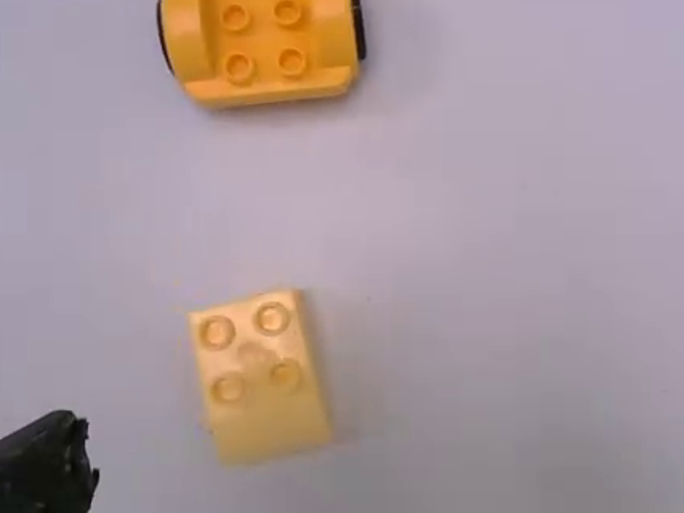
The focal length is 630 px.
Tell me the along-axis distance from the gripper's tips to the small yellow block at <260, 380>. 6.7 cm
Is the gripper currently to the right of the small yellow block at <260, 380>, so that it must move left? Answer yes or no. yes
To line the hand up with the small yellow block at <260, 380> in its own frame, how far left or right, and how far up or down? 3.7 cm left / 4.5 cm down
